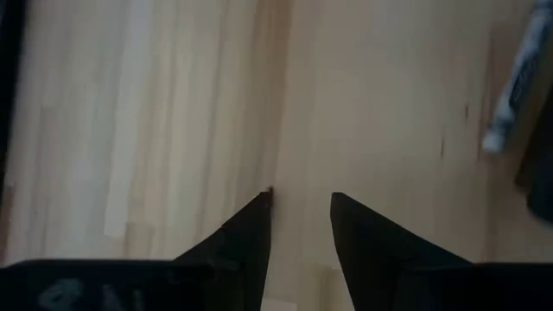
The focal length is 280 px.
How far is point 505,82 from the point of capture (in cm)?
14.2

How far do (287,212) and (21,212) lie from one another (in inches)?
9.87

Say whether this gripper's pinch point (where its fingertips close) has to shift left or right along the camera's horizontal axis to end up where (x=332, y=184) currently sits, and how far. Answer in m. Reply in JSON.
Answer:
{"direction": "right", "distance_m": 0.022}

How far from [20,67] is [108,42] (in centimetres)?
11.4

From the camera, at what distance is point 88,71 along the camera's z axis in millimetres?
241

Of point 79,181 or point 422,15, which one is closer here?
point 422,15

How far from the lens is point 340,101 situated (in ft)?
0.55

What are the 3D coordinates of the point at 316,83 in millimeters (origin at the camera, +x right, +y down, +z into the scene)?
(24, -46, 174)

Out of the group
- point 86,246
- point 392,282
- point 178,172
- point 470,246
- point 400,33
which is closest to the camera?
point 392,282

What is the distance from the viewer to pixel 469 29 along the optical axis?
149mm

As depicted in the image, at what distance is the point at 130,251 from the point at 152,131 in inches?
3.61

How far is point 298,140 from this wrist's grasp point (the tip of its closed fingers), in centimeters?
7.2

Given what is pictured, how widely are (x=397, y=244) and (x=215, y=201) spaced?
0.14 meters

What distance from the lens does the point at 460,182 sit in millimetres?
145

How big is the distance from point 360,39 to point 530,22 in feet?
0.27

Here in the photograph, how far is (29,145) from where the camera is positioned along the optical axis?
0.26 metres

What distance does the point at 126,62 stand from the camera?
228 millimetres

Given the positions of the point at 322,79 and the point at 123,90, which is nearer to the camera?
the point at 322,79

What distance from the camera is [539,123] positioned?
13.5cm

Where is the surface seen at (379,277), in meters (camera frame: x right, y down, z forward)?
(0.025, 0.029, 0.068)

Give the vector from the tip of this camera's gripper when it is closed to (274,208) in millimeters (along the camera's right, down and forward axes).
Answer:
(-13, 13, 66)

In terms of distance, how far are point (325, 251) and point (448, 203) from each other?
71mm

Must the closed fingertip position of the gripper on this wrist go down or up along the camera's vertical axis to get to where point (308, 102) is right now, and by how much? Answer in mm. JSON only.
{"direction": "up", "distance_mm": 54}

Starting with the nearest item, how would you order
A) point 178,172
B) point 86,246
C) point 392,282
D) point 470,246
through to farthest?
point 392,282 → point 470,246 → point 178,172 → point 86,246

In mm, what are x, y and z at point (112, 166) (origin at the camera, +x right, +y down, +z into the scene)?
(-132, 7, 222)

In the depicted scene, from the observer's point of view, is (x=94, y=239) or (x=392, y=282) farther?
(x=94, y=239)

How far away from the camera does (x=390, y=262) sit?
63mm
